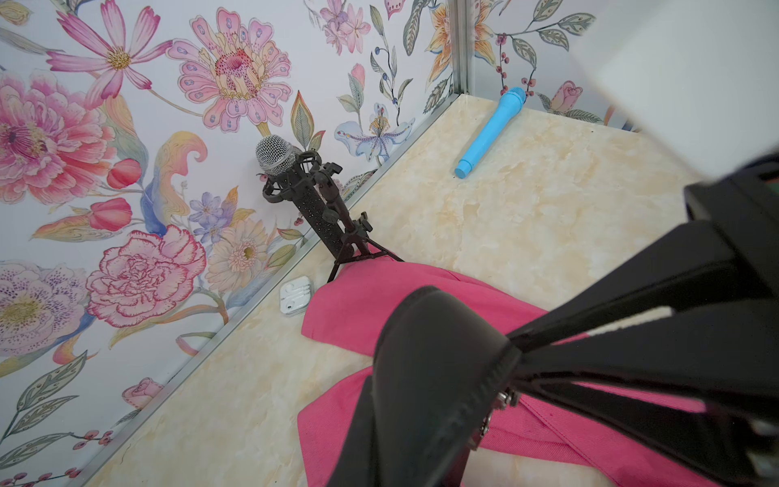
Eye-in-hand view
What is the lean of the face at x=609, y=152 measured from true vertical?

Approximately 90 degrees.

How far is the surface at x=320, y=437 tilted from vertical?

Approximately 81 degrees.

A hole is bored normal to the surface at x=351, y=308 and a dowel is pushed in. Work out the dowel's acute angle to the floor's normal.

Approximately 30 degrees.

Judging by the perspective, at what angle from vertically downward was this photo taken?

Approximately 37 degrees.

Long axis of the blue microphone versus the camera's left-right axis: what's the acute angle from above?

Approximately 48 degrees.

